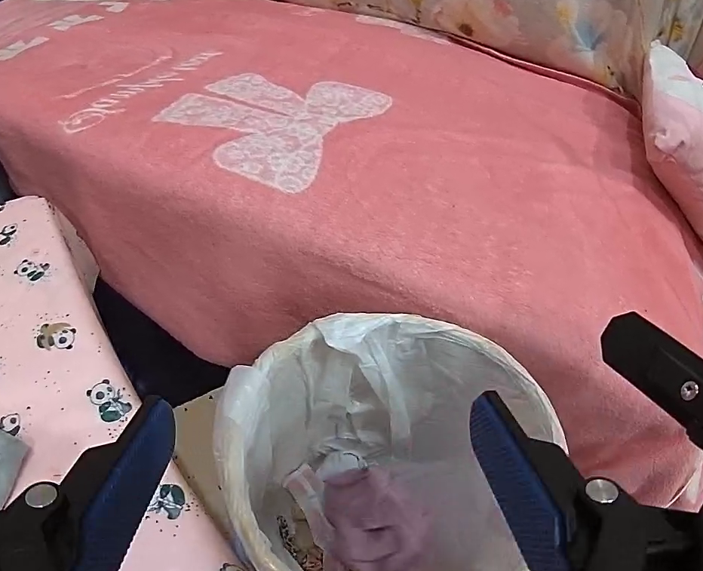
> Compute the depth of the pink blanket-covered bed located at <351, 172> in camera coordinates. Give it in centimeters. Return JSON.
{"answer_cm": 45.1}
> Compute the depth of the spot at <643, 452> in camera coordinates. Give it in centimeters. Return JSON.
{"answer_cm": 35.8}
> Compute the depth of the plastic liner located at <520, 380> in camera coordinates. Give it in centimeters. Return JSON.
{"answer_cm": 35.0}
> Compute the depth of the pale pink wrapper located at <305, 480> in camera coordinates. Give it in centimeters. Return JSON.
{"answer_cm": 45.4}
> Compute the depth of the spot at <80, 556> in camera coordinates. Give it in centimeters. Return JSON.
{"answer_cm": 6.4}
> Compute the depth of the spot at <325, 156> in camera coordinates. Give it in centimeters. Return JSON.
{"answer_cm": 46.1}
